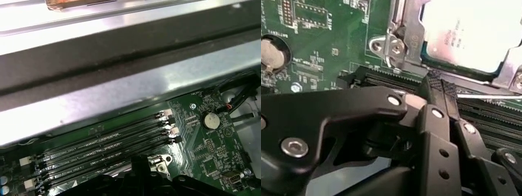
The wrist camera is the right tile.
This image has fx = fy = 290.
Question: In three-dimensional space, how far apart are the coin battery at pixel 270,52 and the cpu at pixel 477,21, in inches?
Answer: I'd say 4.9 inches.

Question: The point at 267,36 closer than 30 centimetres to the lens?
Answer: yes

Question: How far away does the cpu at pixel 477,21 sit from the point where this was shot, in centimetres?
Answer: Approximately 13.8 centimetres.

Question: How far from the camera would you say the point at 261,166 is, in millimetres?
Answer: It's 68 millimetres away.

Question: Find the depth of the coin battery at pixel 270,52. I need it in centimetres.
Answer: Close to 18.6 centimetres.

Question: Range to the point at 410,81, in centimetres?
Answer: The depth is 17.6 centimetres.

